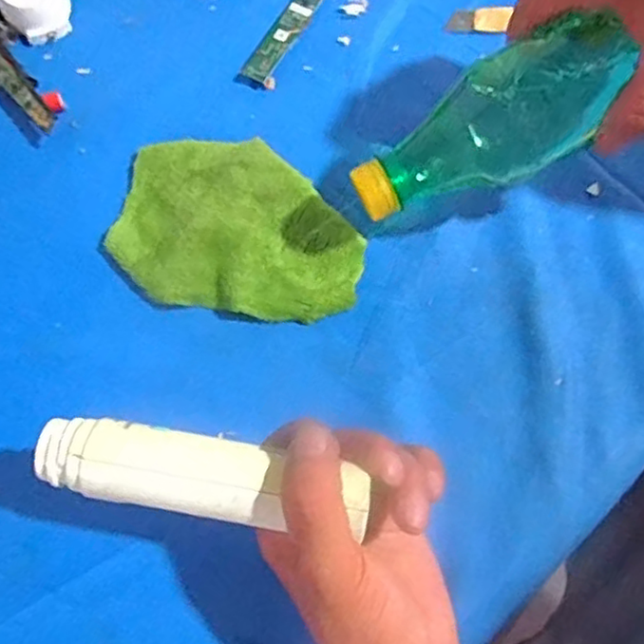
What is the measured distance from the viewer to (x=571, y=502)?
0.340m

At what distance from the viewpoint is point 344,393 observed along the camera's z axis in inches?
13.97

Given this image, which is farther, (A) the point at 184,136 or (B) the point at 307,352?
(A) the point at 184,136

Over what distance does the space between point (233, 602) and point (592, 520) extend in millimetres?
180

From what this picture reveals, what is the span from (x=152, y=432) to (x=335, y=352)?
11.6 cm

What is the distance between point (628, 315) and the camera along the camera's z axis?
0.378 metres

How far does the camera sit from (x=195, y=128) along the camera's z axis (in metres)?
0.422

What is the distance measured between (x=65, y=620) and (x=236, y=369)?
0.488 feet

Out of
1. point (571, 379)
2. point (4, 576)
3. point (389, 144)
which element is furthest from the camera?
point (389, 144)

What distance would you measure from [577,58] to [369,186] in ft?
0.353

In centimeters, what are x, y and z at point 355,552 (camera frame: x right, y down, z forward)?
(1.3, 8.9, 25.8)

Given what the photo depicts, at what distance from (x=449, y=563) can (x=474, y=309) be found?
0.136m

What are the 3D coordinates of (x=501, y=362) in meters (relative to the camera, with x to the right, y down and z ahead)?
(0.094, 0.022, 0.365)

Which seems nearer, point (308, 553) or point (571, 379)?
point (308, 553)

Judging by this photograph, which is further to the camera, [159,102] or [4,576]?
[159,102]

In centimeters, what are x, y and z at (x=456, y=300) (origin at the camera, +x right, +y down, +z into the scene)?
(7.3, -1.1, 37.8)

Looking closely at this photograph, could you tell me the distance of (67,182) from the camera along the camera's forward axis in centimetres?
40.6

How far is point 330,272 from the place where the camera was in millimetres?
378

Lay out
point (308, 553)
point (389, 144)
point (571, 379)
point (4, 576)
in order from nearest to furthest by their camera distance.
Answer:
point (308, 553)
point (4, 576)
point (571, 379)
point (389, 144)

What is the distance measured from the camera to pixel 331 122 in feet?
1.384

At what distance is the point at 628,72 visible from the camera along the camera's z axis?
1.020 feet

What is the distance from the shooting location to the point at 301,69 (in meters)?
0.436

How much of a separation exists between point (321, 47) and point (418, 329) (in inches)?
8.01
